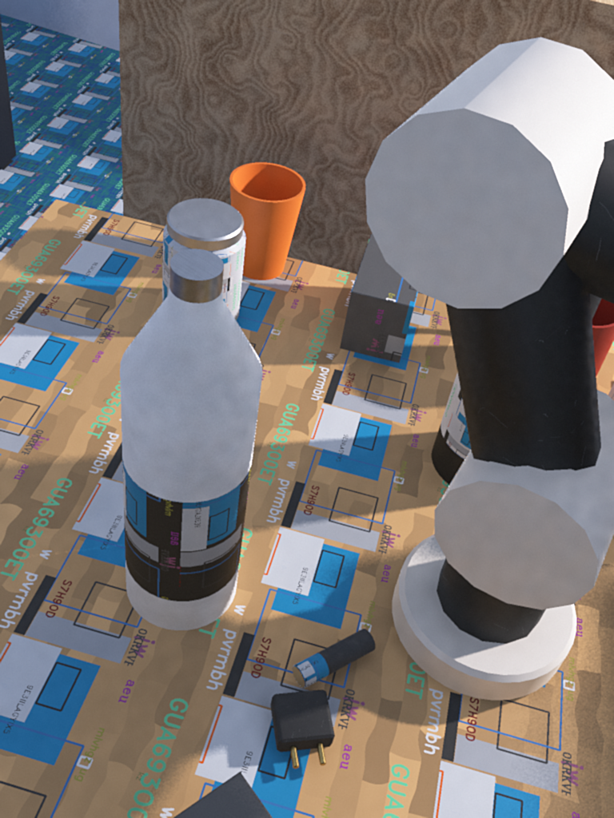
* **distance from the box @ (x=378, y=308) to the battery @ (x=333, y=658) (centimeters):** 37.9
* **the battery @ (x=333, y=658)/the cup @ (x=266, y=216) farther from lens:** cup
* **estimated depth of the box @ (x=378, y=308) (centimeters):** 89.5
